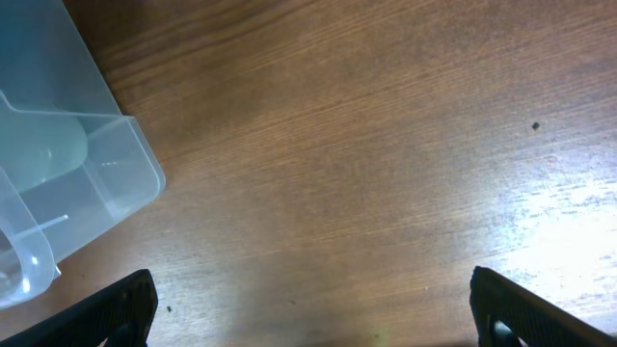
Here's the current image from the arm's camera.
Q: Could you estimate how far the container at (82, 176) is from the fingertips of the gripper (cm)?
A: 29.7 cm
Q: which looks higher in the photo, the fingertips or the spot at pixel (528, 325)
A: the fingertips
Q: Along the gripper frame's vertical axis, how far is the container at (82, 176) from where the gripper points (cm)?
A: down: 5.6 cm
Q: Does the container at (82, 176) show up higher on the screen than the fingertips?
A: yes
